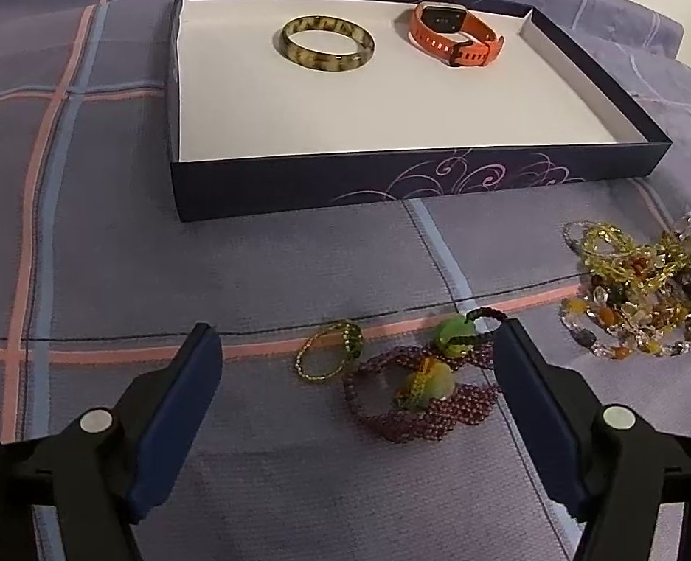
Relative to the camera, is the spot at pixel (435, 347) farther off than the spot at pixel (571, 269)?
No.
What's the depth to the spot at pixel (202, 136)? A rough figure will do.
Roughly 20 cm.
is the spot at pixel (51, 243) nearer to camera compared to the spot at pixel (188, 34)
Yes.
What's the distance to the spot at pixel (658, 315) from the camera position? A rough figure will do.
Roughly 18 cm.
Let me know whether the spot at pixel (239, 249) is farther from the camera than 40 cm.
No.
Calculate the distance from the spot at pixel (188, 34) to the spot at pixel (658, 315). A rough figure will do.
Roughly 32 cm.
